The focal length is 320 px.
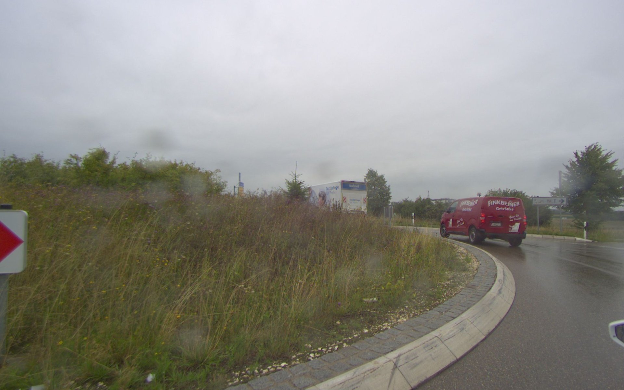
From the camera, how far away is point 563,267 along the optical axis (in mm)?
19331

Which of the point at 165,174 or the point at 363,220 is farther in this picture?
the point at 165,174

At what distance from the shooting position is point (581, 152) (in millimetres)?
24441

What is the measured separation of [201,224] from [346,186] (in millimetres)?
19048

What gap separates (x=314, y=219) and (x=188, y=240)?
3.70 metres

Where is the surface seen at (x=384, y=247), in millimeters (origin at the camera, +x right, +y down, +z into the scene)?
(1831, 1250, 8351)

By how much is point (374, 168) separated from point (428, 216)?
9.00 meters

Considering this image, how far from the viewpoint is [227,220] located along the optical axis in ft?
22.0

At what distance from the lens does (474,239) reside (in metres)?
12.8

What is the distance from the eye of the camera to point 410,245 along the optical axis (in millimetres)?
7559

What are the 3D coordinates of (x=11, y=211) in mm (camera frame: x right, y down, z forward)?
(-2560, 116, 2701)

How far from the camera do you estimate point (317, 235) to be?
814 cm

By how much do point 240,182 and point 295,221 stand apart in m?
29.6

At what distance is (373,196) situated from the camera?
3762 cm

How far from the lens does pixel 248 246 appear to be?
5376 mm

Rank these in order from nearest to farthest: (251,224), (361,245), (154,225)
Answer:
(154,225) < (251,224) < (361,245)

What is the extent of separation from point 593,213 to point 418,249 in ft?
78.8

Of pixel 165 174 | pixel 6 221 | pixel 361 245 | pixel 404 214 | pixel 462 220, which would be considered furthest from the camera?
pixel 404 214

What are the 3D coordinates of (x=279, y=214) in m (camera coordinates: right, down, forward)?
(-0.93, 0.43, 8.63)

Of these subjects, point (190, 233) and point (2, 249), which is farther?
point (190, 233)

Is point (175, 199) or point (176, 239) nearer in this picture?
point (176, 239)

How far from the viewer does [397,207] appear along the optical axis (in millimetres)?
41123

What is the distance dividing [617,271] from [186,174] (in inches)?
494
